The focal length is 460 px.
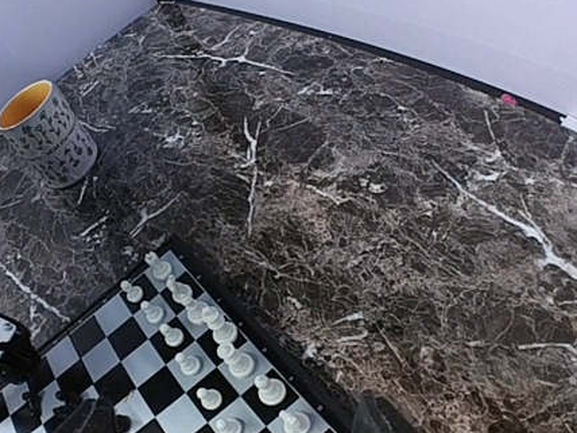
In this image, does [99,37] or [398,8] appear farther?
[99,37]

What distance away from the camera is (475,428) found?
11.05 inches

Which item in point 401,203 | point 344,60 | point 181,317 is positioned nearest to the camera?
point 181,317

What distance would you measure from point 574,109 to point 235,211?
0.376m

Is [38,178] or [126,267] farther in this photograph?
[38,178]

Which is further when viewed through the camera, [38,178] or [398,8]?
[38,178]

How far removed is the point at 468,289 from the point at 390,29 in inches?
13.92

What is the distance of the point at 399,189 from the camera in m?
0.417

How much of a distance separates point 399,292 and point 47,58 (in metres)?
0.790

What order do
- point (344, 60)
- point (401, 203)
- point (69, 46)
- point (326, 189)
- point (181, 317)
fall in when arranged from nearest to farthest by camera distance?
point (181, 317) < point (401, 203) < point (326, 189) < point (344, 60) < point (69, 46)

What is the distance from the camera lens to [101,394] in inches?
13.60

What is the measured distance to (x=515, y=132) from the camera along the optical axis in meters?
0.417

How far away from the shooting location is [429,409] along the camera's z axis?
0.298m

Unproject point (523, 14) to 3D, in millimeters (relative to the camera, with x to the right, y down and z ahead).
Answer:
(238, -193, 388)

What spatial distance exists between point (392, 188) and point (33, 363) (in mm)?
341

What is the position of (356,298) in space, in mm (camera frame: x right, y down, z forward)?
(55, 66, 365)

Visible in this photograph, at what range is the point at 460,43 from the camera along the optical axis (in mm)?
478

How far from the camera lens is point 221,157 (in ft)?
1.656

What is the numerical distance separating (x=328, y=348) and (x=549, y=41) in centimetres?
35.6

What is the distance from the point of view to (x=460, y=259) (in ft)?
1.182

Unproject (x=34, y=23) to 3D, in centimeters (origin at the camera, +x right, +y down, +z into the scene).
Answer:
(-47.7, -36.6, 72.9)

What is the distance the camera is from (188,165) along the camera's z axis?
51.2cm

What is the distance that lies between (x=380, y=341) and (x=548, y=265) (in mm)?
149
